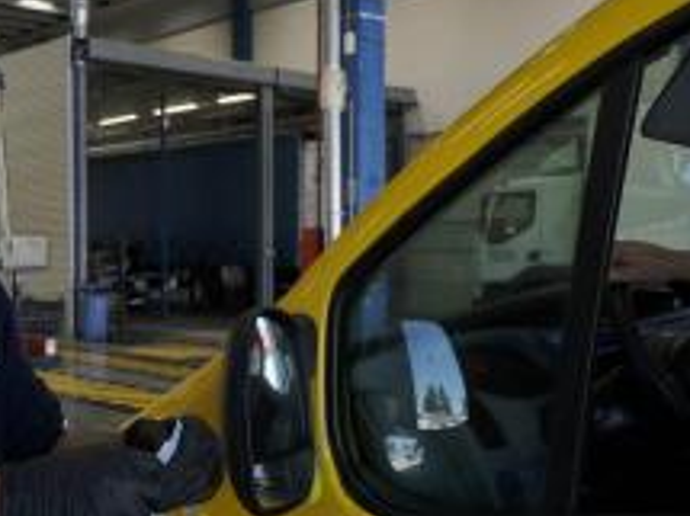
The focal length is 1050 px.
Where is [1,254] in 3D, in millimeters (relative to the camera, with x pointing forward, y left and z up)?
(1840, 623, 7)

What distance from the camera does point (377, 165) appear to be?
10.2 metres

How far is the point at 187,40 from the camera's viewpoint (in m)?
21.7

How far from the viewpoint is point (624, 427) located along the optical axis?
1.72 metres

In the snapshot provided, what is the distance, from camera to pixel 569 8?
15.5 m

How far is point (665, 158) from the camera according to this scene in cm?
183

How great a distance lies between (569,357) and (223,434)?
498 mm

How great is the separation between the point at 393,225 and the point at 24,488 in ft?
2.29

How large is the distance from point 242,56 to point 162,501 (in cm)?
1952

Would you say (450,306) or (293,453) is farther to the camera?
(450,306)

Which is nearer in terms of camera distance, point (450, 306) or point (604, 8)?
point (604, 8)

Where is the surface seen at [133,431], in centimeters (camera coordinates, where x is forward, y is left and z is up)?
(167, 34, -28)

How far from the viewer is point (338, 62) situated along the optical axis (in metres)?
9.66

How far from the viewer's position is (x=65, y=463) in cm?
117

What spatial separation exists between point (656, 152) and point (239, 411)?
2.31ft

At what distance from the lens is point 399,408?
1.64 metres

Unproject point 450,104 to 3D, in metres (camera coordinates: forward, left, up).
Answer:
(17.20, -1.51, 2.38)

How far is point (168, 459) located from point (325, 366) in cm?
32

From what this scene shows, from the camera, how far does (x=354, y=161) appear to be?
392 inches
